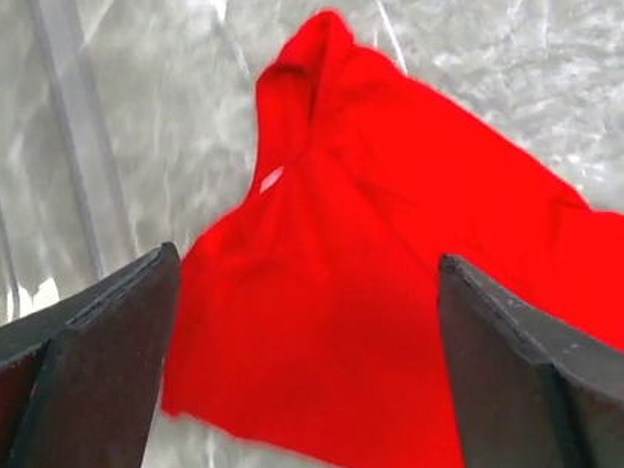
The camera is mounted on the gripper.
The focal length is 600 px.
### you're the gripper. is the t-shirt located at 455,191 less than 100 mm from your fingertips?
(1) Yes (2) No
(2)

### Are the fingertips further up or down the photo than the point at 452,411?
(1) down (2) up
(2)

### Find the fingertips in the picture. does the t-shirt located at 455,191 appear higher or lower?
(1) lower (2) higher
(2)

